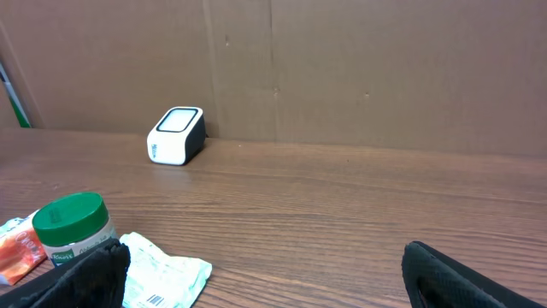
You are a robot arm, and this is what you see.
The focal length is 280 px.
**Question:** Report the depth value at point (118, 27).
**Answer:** The z-distance from the camera to point (118, 27) is 657 mm.

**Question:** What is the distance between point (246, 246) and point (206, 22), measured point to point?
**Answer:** The distance of point (246, 246) from point (206, 22) is about 478 mm.

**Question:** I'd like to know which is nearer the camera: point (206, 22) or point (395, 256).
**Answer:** Of point (206, 22) and point (395, 256), the lower depth value goes to point (395, 256).

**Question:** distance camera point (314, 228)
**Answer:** The range from the camera to point (314, 228) is 379 mm.

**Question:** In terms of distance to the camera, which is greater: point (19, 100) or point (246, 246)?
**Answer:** Comparing how far point (19, 100) and point (246, 246) are from the camera, the farther is point (19, 100).

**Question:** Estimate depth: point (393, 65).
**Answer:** From the viewpoint of this photo, point (393, 65) is 529 mm away.

